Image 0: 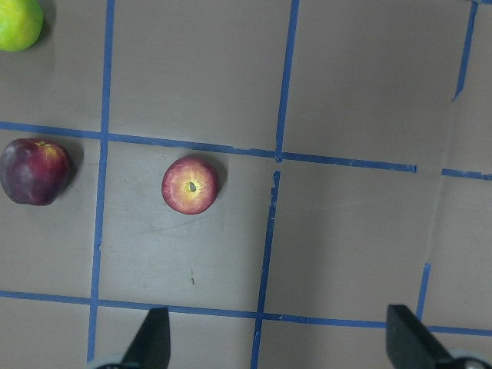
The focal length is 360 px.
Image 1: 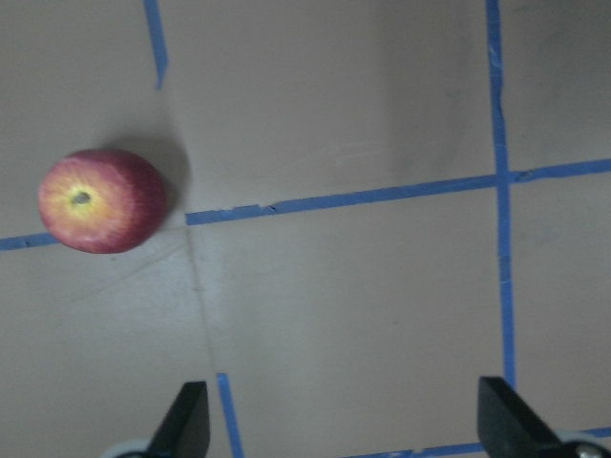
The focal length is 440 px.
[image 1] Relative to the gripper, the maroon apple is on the left.
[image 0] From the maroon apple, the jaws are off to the right as seen in the photo.
